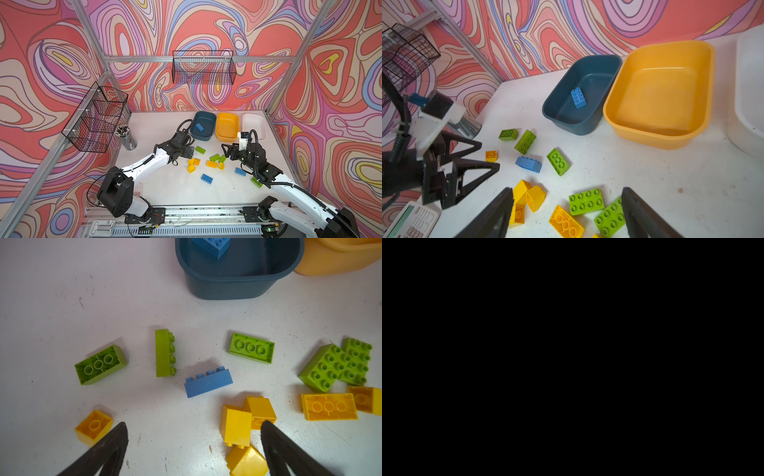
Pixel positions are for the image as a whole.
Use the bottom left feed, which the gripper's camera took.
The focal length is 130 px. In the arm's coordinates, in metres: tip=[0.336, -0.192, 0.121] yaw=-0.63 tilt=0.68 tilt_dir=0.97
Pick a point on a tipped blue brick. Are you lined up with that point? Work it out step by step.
Tipped blue brick: at (207, 382)
Going straight down, the gripper lands at: (192, 406)
Error right in the picture ≈ 0.020 m
Error up in the picture ≈ 0.033 m
Picture right, in the arm's axes = (cos(yaw), sin(yaw)) = (cos(-0.63), sin(-0.63)) = (0.808, -0.589)
Picture up, in the arm's axes = (-sin(yaw), cos(yaw)) = (0.589, 0.808)
Move = error right * picture right + error up * picture up = 0.020 * (0.808, -0.589) + 0.033 * (0.589, 0.808) = (0.036, 0.015) m
New position = tip + move = (0.336, -0.192) + (0.036, 0.015) = (0.372, -0.177) m
Length of the move = sqrt(0.036^2 + 0.015^2) = 0.039 m
Lined up (within 0.02 m)? 0.039 >= 0.02, so no
